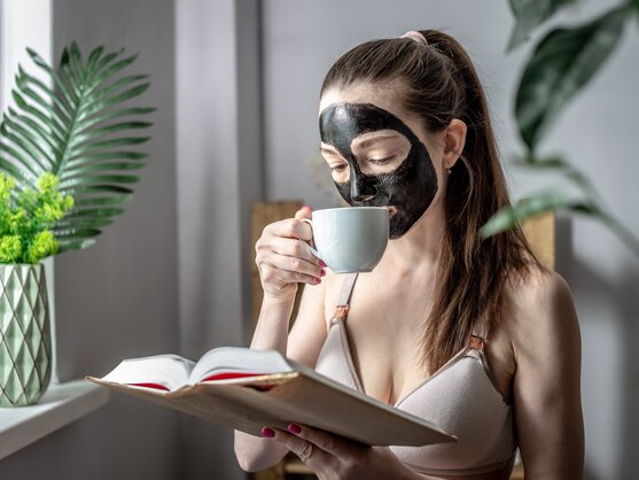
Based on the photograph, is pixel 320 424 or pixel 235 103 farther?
pixel 235 103

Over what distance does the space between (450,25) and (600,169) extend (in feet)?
2.04

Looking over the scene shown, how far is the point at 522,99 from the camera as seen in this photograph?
1.17 feet

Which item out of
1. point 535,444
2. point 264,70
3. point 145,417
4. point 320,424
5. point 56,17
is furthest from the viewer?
point 264,70

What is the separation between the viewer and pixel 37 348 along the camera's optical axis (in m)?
1.40

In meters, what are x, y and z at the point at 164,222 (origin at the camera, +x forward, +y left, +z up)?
(2.29, 0.43, 0.05)

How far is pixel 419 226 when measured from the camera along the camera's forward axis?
1.35m

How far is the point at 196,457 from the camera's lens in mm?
2478

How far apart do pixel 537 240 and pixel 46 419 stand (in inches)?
56.3

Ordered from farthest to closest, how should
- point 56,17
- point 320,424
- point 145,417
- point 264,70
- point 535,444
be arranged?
point 264,70 > point 145,417 > point 56,17 > point 535,444 > point 320,424

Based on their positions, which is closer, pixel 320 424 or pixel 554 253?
pixel 320 424

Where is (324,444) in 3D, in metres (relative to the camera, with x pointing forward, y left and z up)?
(0.91, -0.01, -0.22)

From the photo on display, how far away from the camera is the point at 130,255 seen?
6.72ft

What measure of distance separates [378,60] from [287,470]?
140 cm

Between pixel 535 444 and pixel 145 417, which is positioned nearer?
pixel 535 444

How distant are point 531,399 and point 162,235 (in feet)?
4.33

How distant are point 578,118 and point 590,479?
3.54ft

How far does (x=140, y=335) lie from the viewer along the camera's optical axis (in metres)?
2.12

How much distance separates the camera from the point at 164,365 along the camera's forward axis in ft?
2.82

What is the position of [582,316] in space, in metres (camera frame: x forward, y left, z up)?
(2.49, -0.79, -0.23)

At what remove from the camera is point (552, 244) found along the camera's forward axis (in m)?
2.29

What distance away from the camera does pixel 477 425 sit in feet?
3.94

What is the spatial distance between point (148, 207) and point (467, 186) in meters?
1.09
